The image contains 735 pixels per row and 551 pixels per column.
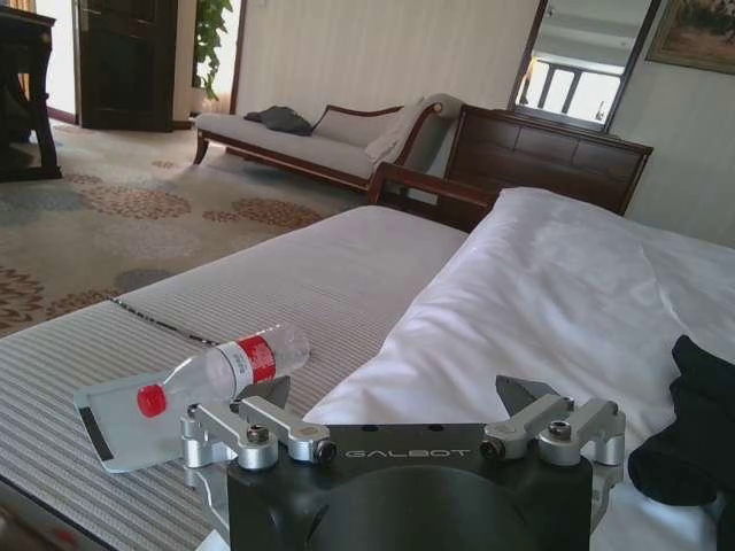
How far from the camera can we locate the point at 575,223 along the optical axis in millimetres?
1162

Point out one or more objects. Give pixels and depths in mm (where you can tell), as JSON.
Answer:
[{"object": "red-and-white plastic bottle", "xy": [231, 364], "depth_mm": 520}, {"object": "black sleeve", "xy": [689, 425], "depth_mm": 346}, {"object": "clear tray", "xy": [116, 418]}]

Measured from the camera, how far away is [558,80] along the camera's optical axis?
3045 millimetres

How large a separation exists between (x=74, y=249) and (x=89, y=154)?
1643 millimetres

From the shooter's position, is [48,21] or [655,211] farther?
[655,211]

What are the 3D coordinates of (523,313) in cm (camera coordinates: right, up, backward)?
(19.0, -4.1, -55.6)

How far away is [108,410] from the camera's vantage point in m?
0.481

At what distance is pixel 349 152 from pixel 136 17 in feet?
7.659

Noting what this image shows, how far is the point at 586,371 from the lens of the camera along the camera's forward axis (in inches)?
17.95

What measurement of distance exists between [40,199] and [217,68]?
3.037 metres

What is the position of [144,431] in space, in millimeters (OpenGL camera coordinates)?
(-231, -155, -464)

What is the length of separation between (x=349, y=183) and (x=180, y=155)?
4.952 feet

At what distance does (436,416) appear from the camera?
33.6 cm

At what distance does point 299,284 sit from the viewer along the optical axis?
2.972 ft

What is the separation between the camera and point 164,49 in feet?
13.199

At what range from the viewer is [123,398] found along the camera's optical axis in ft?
1.642

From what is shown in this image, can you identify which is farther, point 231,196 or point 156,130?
point 156,130

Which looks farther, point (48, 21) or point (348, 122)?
point (348, 122)
